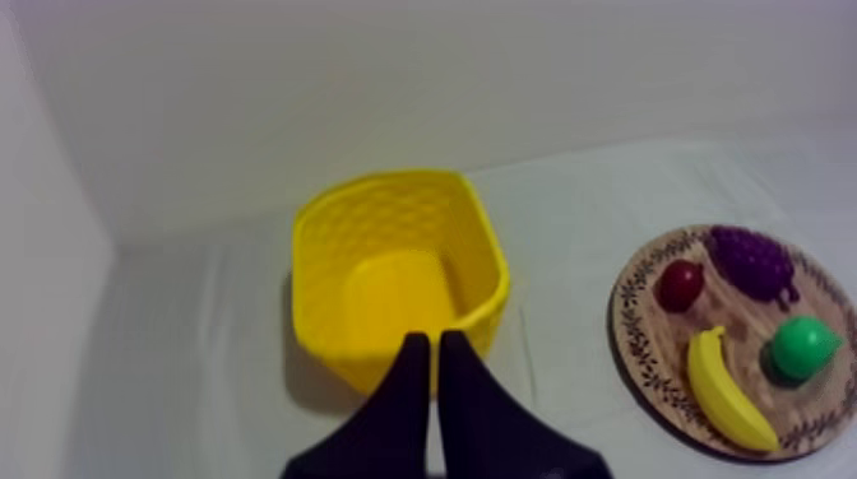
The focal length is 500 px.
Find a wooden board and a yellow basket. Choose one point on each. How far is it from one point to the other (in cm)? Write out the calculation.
Wooden board: pixel (807, 409), depth ~ 36.8 cm
Yellow basket: pixel (399, 271), depth ~ 59.4 cm
Offset in the image plane ~ 43.9 cm
Depth offset = 59.4 - 36.8 = 22.6 cm
Straight-line distance = sqrt(offset in the image plane**2 + depth offset**2) = sqrt(43.9**2 + 22.6**2) = 49.4 cm
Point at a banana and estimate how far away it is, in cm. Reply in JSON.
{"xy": [736, 418], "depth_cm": 35.2}
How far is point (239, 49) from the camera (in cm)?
55.5
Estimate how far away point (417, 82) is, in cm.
63.1
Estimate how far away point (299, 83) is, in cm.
60.1
